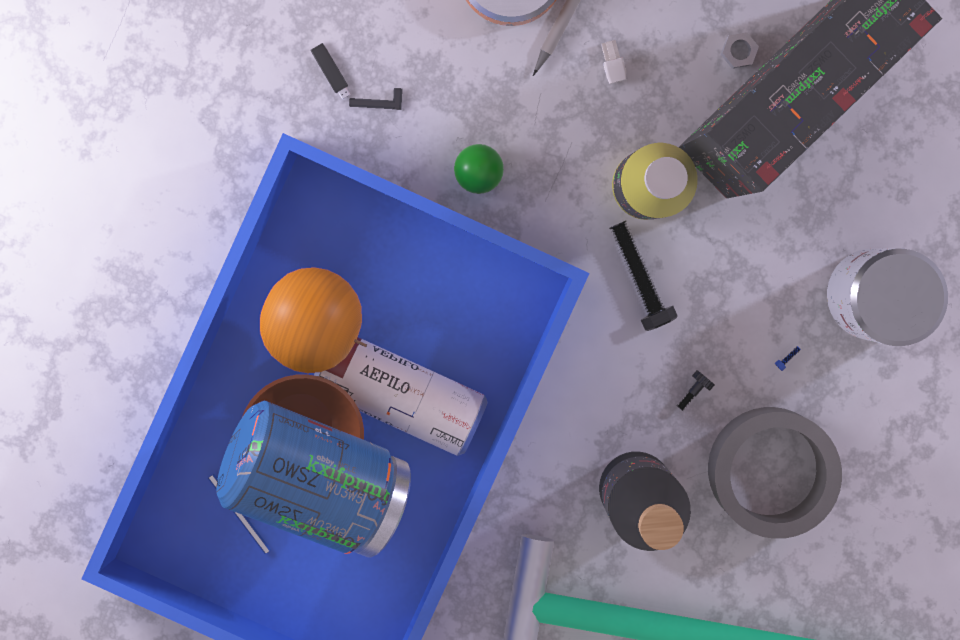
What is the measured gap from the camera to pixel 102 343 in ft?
5.254

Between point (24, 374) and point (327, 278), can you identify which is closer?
point (327, 278)

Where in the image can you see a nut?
(749, 44)

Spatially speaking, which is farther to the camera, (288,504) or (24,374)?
(24,374)

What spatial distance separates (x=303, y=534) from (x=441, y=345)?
20.8cm

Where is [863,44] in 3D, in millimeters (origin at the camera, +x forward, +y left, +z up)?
(1385, -269, 193)

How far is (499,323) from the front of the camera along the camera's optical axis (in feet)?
5.242

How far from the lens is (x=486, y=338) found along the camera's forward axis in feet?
5.244

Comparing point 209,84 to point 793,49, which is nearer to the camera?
point 793,49

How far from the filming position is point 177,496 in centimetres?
160.3

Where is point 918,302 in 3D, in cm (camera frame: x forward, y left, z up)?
(149.0, -33.1, 1.3)

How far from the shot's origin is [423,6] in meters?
1.591

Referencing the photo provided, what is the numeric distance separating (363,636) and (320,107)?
0.431 metres

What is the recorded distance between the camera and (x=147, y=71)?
62.73 inches

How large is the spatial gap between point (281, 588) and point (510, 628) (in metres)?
0.189

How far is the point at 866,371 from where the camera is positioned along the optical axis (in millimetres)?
1602

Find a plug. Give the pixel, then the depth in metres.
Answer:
[613, 63], 1.582 metres

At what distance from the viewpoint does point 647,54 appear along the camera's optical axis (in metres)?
1.593

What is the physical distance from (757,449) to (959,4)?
39.4 cm
